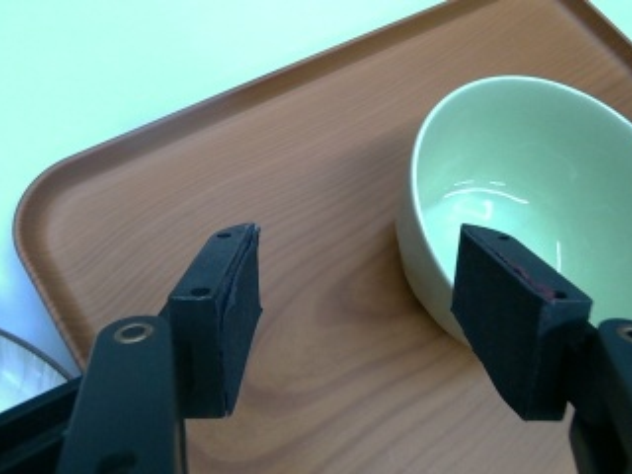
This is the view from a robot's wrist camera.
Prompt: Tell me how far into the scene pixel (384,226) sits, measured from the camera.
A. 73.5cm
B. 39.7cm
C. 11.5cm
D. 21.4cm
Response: D.

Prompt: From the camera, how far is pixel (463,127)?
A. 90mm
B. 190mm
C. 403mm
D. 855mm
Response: B.

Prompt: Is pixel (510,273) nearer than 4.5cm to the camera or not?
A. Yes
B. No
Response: B.

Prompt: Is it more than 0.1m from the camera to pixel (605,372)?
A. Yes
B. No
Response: B.

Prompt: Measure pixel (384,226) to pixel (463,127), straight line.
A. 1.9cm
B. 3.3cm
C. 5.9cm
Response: C.

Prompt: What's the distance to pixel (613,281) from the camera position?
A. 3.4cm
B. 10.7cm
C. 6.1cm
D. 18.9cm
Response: D.

